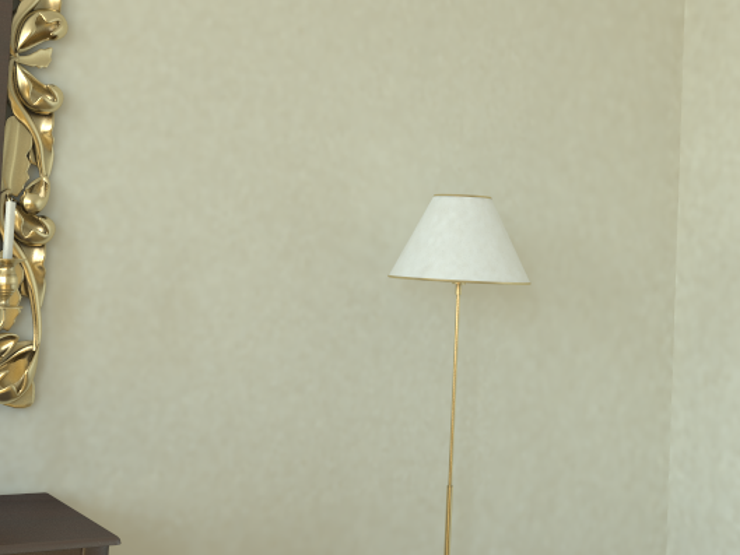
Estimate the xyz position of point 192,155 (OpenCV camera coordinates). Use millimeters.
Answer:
(-469, -321, 3242)

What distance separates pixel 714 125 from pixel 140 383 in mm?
2087

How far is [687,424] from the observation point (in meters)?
4.18

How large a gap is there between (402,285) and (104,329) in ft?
3.00

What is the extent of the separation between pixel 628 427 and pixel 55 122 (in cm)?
214

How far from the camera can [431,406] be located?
3702mm

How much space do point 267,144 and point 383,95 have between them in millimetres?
409

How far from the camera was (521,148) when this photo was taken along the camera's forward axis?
151 inches

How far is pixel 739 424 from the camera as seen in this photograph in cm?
400

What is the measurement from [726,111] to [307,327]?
1611 mm

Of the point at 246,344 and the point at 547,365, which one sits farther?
the point at 547,365

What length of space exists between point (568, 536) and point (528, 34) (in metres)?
1.58

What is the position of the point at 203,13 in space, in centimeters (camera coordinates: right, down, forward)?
(-44, -70, 324)

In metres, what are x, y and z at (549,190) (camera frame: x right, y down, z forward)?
(0.56, -0.27, 3.91)

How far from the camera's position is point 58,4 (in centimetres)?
299

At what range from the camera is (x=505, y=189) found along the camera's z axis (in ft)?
12.5

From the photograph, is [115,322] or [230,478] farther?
[230,478]

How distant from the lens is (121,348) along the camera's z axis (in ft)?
10.4

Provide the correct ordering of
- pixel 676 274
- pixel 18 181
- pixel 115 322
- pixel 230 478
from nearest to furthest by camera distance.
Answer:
pixel 18 181
pixel 115 322
pixel 230 478
pixel 676 274

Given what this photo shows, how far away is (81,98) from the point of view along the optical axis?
10.1 ft

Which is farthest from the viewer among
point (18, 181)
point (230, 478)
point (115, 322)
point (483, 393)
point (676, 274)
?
point (676, 274)

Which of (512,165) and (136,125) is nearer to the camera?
(136,125)

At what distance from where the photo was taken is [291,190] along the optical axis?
3409 millimetres
